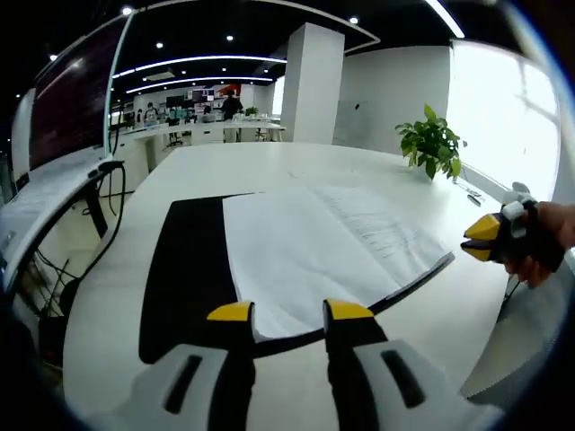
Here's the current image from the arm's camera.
Estimate how far from the lens point x=349, y=138 is.
roughly 328.2 cm
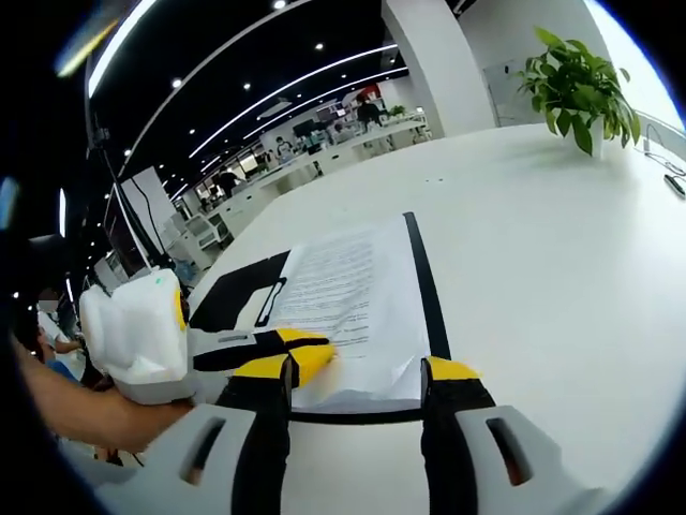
Estimate how far from the lens point x=357, y=222 is.
roughly 42.5 cm
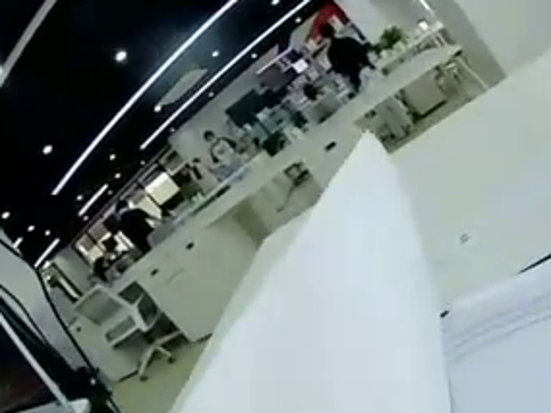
Estimate how far from the lens point x=153, y=311 is.
roughly 296.0 cm
